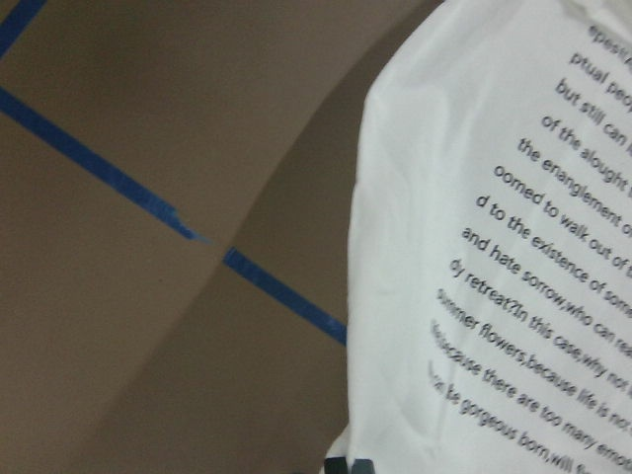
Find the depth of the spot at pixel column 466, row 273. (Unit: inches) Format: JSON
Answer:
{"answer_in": 10.3}
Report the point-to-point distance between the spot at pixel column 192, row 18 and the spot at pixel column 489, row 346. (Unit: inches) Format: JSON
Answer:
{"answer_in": 9.8}
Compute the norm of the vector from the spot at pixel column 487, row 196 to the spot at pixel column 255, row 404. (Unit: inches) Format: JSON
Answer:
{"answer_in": 7.1}
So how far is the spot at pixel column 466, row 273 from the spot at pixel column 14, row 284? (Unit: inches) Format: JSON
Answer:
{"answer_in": 9.7}
